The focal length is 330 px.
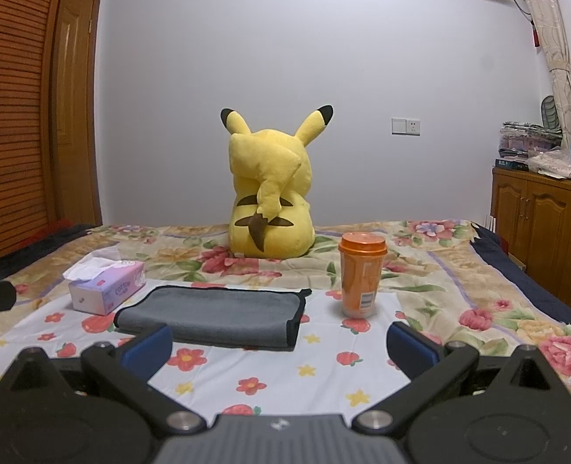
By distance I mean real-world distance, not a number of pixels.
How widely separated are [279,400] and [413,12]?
6.806 feet

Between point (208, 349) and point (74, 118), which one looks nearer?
point (208, 349)

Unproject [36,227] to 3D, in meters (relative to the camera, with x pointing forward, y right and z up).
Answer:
(0.880, -0.854, 0.027)

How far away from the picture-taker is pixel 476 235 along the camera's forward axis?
960 millimetres

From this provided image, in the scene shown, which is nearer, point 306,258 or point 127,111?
point 306,258

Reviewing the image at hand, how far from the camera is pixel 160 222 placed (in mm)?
1995

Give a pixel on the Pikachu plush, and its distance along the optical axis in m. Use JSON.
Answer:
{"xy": [268, 189], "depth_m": 0.816}

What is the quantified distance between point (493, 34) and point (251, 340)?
2.217 m

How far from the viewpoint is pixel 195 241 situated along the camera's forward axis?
1069mm

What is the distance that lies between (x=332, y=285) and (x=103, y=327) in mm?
476

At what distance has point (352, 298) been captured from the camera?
52.6cm

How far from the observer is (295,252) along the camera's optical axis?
88.3 cm

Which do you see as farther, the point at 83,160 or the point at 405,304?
the point at 83,160

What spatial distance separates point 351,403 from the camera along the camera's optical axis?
0.330 metres

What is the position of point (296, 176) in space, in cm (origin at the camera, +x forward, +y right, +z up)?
(89.6, 3.2, 15.3)

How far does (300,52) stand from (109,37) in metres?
1.334

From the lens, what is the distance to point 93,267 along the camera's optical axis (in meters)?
0.569

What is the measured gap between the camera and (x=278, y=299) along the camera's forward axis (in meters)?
0.584
